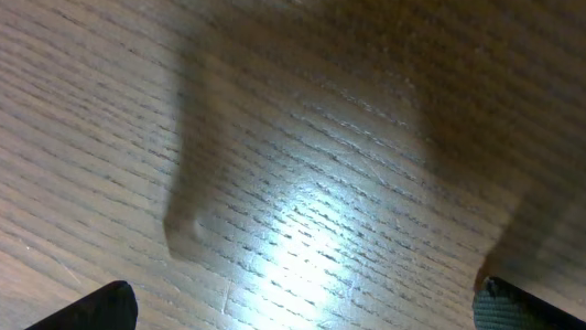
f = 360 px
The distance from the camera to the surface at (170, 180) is 99 mm.
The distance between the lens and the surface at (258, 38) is 80 mm.
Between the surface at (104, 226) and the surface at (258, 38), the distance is 75 mm.
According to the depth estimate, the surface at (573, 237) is 85 mm from the camera.
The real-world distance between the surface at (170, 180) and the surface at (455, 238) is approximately 78 mm.
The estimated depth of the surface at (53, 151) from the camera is 102 mm.
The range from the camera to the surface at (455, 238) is 91 mm.
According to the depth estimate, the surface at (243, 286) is 110 mm from the camera.
